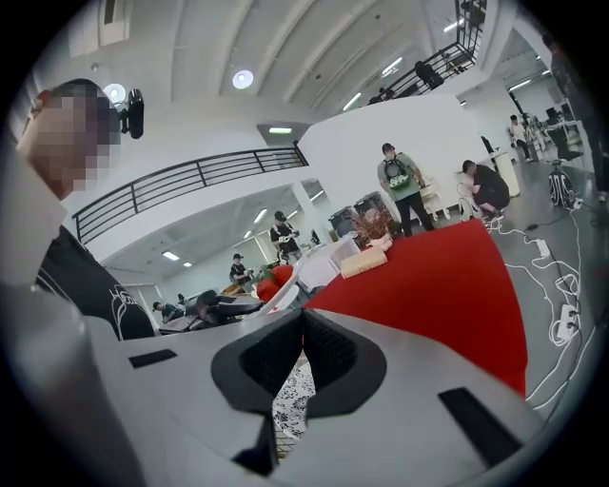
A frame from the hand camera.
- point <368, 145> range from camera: 2.68 meters
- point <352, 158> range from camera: 3.08 meters
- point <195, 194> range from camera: 2.32 meters
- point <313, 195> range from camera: 4.77 meters
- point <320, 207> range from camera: 4.78 meters
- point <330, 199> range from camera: 4.03 meters
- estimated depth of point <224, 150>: 2.91 meters
